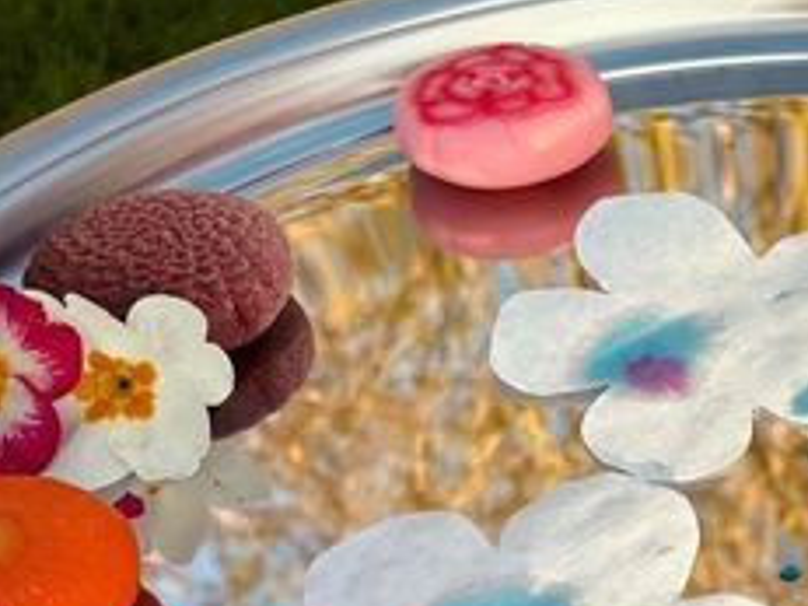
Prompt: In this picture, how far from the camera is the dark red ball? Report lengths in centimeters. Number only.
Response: 84.4

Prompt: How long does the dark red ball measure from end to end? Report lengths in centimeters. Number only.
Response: 5.5

